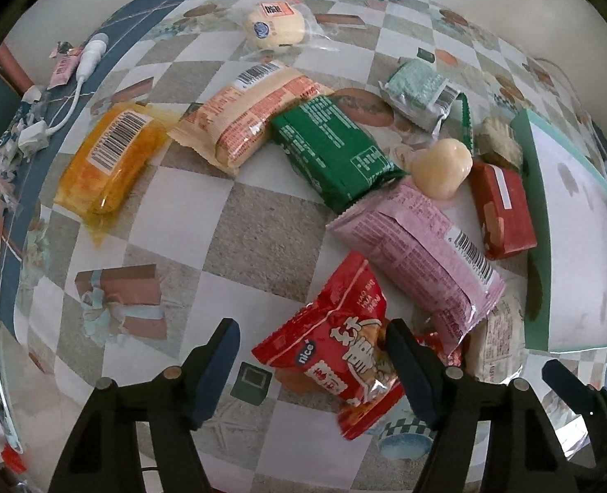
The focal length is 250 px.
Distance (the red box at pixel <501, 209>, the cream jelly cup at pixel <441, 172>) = 2.1 inches.
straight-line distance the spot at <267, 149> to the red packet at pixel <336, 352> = 5.3 inches.
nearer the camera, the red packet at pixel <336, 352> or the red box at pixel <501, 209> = The red packet.
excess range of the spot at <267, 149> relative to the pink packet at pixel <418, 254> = 1.9 inches.
